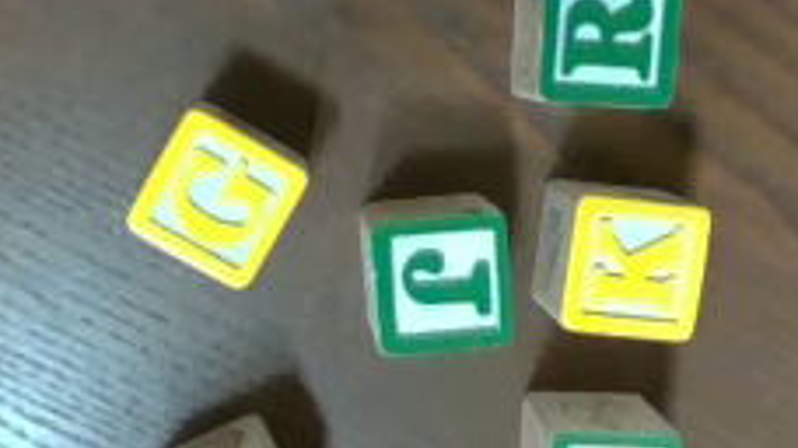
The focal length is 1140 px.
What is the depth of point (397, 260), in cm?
24.8
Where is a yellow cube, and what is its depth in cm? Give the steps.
Position in the image: (222, 194)
Edge pixels: (183, 262), (254, 133)
Apparent size = sqrt((254 - 183)**2 + (262 - 133)**2) = 147 px
Physical size ~ 3.2 cm
Depth = focal length * physical size / apparent size = 1140 * 3.2 / 147 = 24.8 cm
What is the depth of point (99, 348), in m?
0.278
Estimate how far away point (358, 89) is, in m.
0.274
